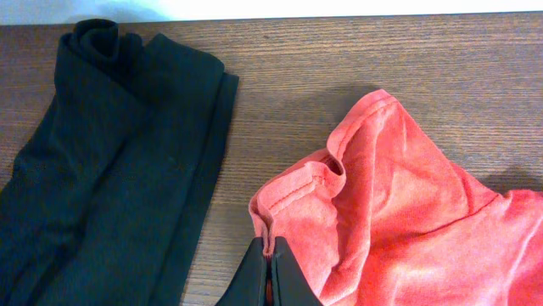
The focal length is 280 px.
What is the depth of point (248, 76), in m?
0.219
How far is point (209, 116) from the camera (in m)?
0.205
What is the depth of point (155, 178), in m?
0.197
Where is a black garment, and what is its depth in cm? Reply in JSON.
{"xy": [106, 194], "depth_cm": 19.2}
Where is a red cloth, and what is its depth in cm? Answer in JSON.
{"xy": [404, 235], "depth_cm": 18.4}
